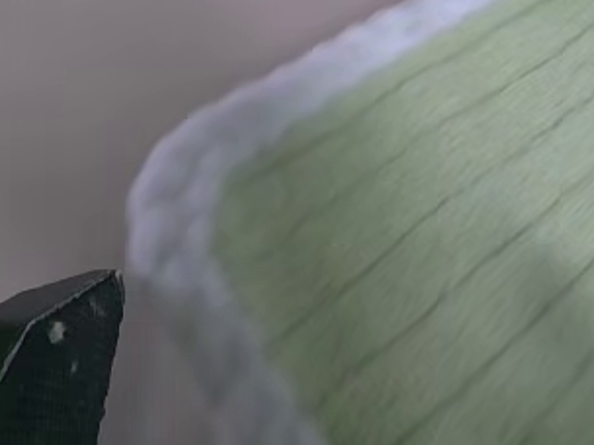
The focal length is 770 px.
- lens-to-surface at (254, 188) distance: 12.8 centimeters
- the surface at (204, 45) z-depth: 14.9 centimeters
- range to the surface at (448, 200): 13.6 centimeters
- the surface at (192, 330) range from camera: 11.3 centimeters
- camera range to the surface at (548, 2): 16.7 centimeters
